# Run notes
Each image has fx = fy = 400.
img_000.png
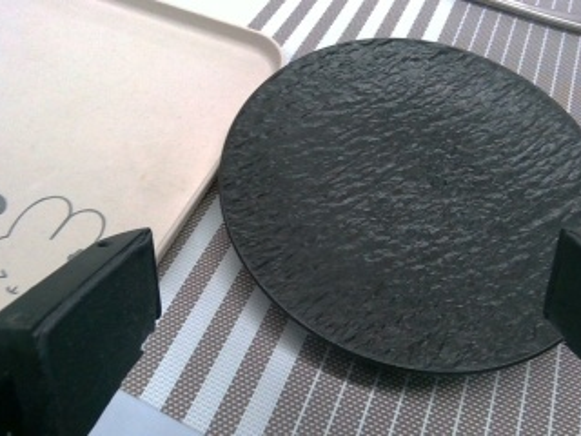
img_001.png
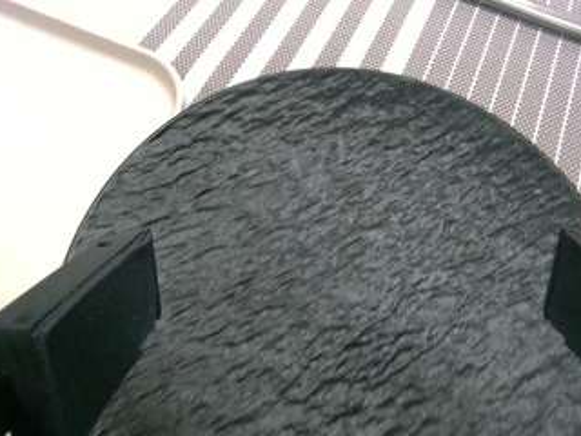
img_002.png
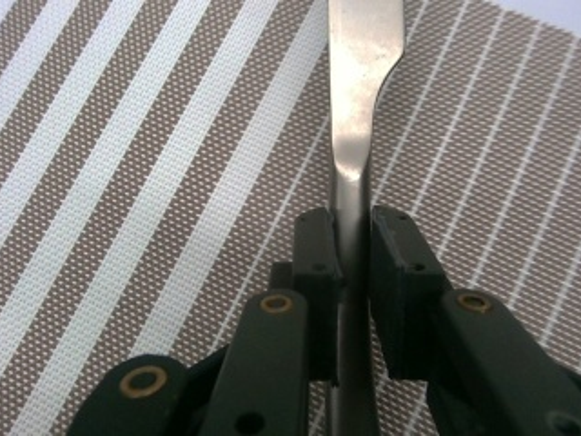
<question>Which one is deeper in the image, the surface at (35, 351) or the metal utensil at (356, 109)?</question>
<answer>surface at (35, 351)</answer>
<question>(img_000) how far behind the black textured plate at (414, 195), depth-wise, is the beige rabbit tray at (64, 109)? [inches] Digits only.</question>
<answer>2.1</answer>
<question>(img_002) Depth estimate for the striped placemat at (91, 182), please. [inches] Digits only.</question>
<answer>5.4</answer>
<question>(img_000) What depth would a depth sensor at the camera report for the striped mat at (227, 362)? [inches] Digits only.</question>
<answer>7.3</answer>
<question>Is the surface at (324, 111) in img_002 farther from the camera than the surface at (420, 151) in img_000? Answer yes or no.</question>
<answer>No</answer>
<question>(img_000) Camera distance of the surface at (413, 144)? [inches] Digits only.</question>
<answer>8.9</answer>
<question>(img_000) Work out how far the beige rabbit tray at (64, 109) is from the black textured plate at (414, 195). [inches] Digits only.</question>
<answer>8.9</answer>
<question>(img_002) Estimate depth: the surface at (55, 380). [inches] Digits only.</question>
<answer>5.1</answer>
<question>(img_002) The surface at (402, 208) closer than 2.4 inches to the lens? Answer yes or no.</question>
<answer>No</answer>
